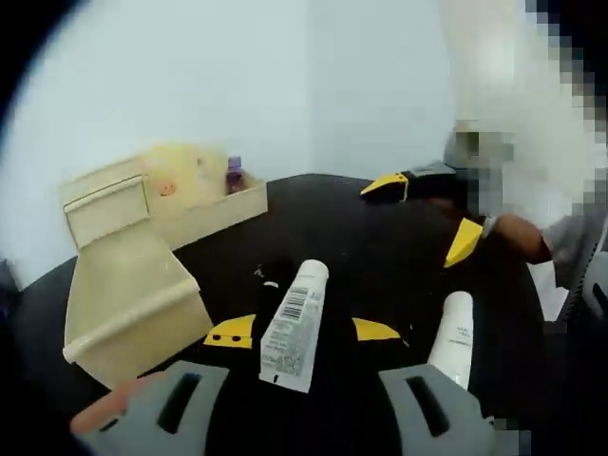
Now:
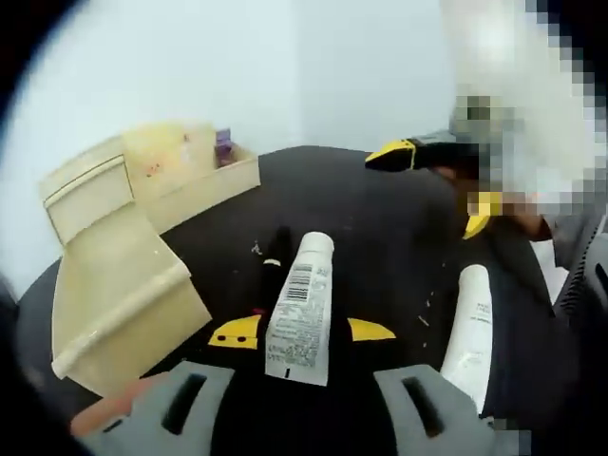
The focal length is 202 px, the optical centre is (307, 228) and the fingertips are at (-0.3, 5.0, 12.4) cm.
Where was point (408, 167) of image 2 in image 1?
[402, 199]
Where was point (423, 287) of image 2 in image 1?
[409, 312]
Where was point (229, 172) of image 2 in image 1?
[239, 198]
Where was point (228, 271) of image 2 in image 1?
[232, 289]
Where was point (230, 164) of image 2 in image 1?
[240, 191]
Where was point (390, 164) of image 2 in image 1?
[384, 197]
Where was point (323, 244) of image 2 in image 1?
[319, 271]
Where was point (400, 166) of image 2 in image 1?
[393, 198]
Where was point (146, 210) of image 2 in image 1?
[160, 227]
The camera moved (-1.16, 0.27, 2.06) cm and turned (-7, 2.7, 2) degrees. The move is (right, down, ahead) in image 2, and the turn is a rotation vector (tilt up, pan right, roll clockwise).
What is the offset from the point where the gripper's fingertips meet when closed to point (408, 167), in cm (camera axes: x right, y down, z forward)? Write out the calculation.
Match in image 1: (402, 199)
Lens distortion: too large to triangulate
Estimated depth ≈ 17.9 cm
Right of the camera ≈ 10.3 cm
Down from the camera ≈ -6.1 cm
From the fingertips = (right, down, depth) - fingertips = (10.3, -6.1, 17.9) - (-0.3, 5.0, 12.4) = (10.6, -11.1, 5.5) cm
Between the fingers? no
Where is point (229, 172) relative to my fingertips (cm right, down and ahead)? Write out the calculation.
Match in image 1: (239, 198)
Lens distortion: small
Without the rotation = (239, 198) rotated by (7, -2.7, -2) degrees = (225, 174)
Disparity in x = 225 - 229 = -4 px, too small to triangulate
Estimated depth ≈ 28.8 cm
Right of the camera ≈ -12.1 cm
Down from the camera ≈ -8.7 cm
From the fingertips = (right, down, depth) - fingertips = (-12.1, -8.7, 28.8) - (-0.3, 5.0, 12.4) = (-11.8, -13.7, 16.4) cm
Between the fingers? no
